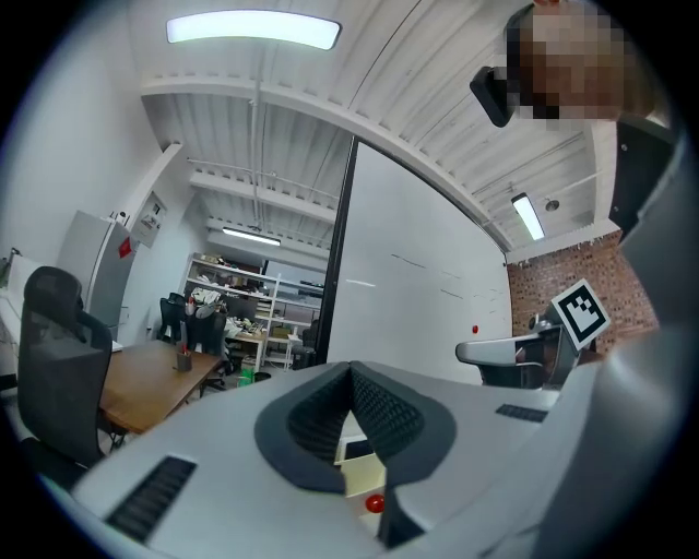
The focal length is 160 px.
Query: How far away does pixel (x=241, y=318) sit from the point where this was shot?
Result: About 3337 millimeters
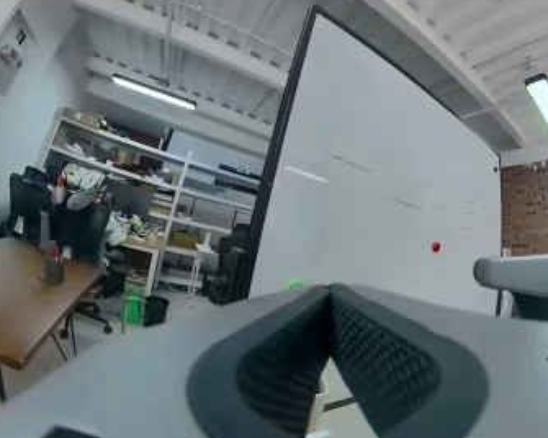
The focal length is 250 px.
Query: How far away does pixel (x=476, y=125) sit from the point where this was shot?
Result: About 2990 millimeters
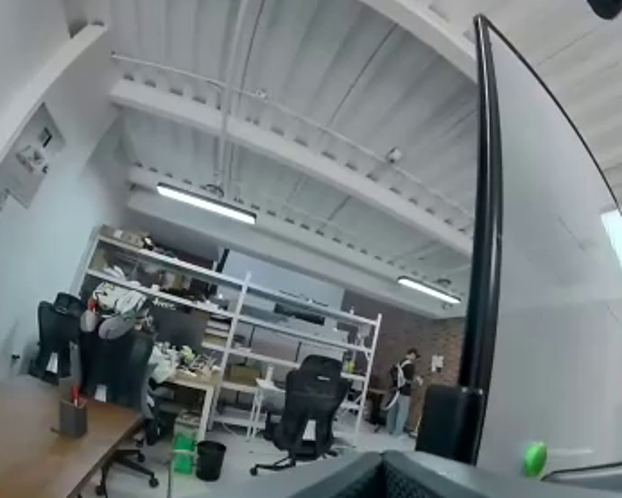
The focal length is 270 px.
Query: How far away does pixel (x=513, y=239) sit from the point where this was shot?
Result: About 223 millimeters
